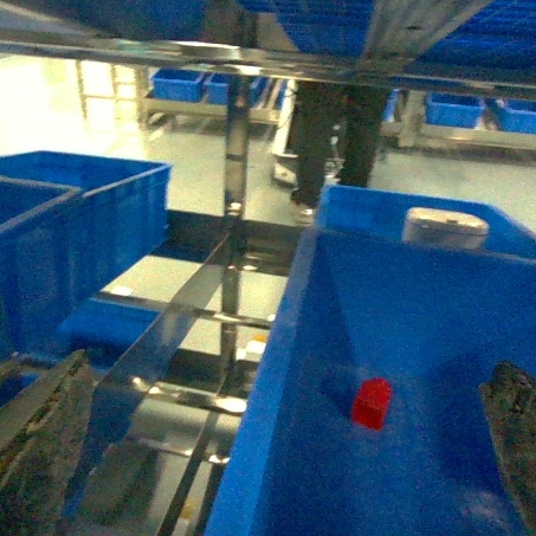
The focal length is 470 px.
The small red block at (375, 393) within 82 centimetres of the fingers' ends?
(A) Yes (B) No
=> (A)
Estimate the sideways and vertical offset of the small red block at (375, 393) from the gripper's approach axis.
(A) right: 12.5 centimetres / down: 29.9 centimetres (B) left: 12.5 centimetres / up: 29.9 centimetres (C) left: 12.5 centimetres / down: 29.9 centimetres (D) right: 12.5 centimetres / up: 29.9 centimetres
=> (A)
